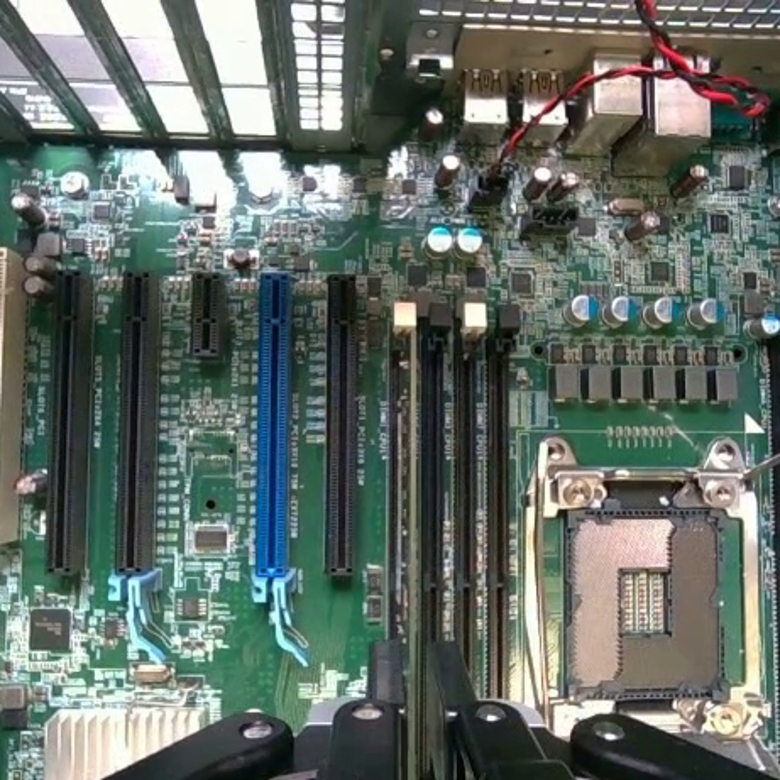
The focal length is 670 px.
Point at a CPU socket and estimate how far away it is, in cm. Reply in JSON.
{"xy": [643, 584], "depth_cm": 21.0}
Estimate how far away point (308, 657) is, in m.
0.204
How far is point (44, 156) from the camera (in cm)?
20.9
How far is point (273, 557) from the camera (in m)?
0.198
